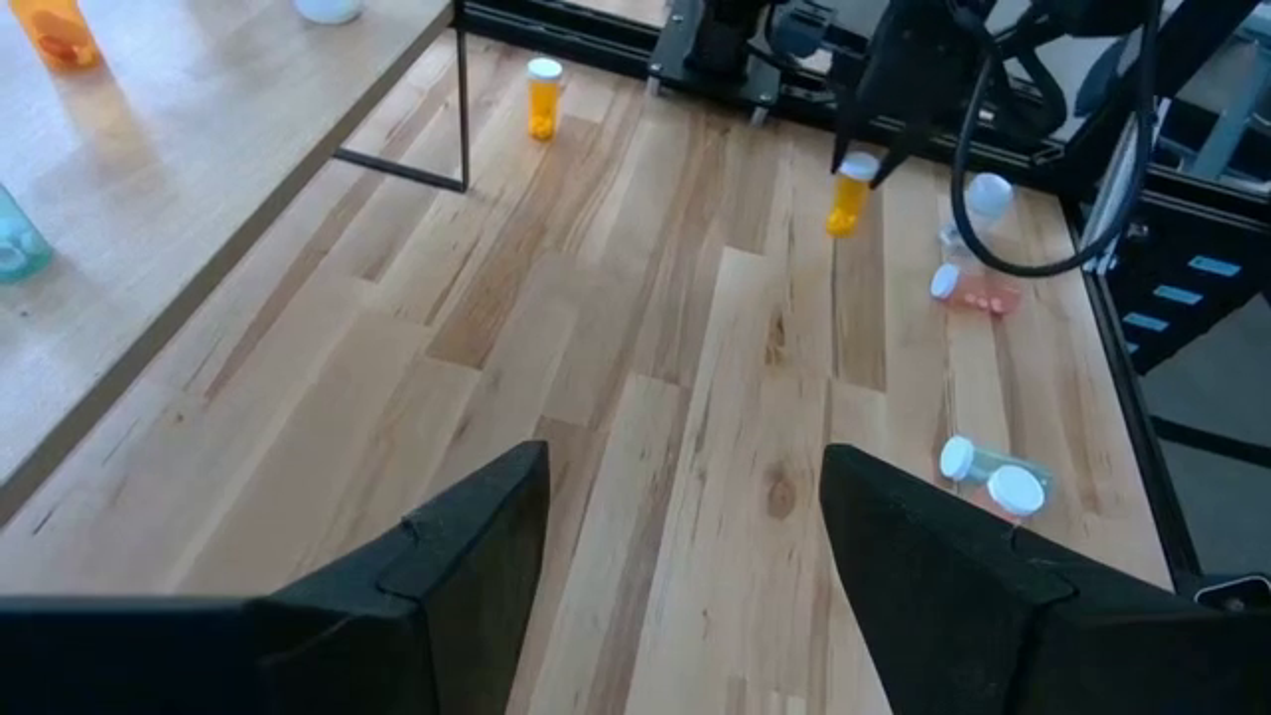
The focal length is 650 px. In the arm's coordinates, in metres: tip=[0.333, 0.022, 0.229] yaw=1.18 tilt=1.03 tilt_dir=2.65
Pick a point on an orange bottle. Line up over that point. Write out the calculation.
Orange bottle: at (68, 36)
Spot straight below the gripper: below the picture
Offset right in the picture ≈ -0.256 m
Offset up in the picture ≈ 0.236 m
Picture right, in the arm's axes = (cos(yaw), sin(yaw)) = (cos(1.18), sin(1.18)) = (0.381, 0.925)
Picture up, in the arm's axes = (-sin(yaw), cos(yaw)) = (-0.925, 0.381)
Move = offset right × picture right + offset up × picture up = -0.256 × (0.381, 0.925) + 0.236 × (-0.925, 0.381) = (-0.316, -0.147) m
Goal = tip + move = (0.333, 0.022) + (-0.316, -0.147) = (0.017, -0.125) m
Distance to move = √((-0.316)² + (-0.147)²) = 0.349 m
Lined up before moving (within 0.02 m)? 0.349 ≥ 0.02, so no
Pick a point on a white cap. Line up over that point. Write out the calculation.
White cap: at (1017, 493)
Spot straight below the gripper: below the picture
Offset right in the picture ≈ 0.222 m
Offset up in the picture ≈ 0.104 m
Picture right, in the arm's axes = (cos(yaw), sin(yaw)) = (cos(1.18), sin(1.18)) = (0.381, 0.925)
Picture up, in the arm's axes = (-sin(yaw), cos(yaw)) = (-0.925, 0.381)
Move = offset right × picture right + offset up × picture up = 0.222 × (0.381, 0.925) + 0.104 × (-0.925, 0.381) = (-0.012, 0.245) m
Goal = tip + move = (0.333, 0.022) + (-0.012, 0.245) = (0.321, 0.267) m
Distance to move = √((-0.012)² + 0.245²) = 0.245 m
Lined up before moving (within 0.02 m)? 0.245 ≥ 0.02, so no
